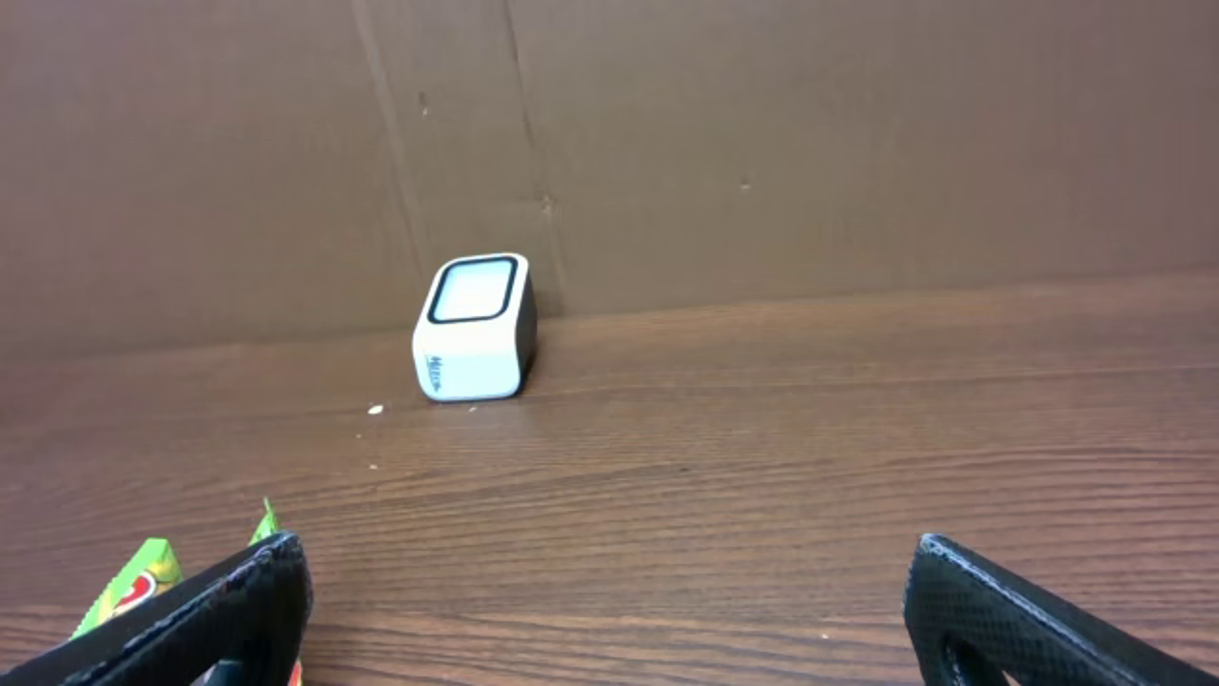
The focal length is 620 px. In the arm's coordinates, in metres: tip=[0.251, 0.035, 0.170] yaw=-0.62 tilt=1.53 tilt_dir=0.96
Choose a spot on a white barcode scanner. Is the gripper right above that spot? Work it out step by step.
White barcode scanner: at (477, 330)
Spot straight below the gripper: below the image
Gap right in the image ~ -0.125 m
Gap up in the image ~ 0.382 m
Image right, in the arm's axes = (cos(yaw), sin(yaw)) = (cos(-0.62), sin(-0.62)) = (0.814, -0.581)
Image up, in the arm's axes = (-sin(yaw), cos(yaw)) = (0.581, 0.814)
Move = gap right * image right + gap up * image up = -0.125 * (0.814, -0.581) + 0.382 * (0.581, 0.814) = (0.120, 0.384) m
Goal = tip + move = (0.251, 0.035) + (0.120, 0.384) = (0.371, 0.419) m
Length of the move = sqrt(0.120**2 + 0.384**2) = 0.402 m
Lined up (within 0.02 m)? 0.402 >= 0.02, so no
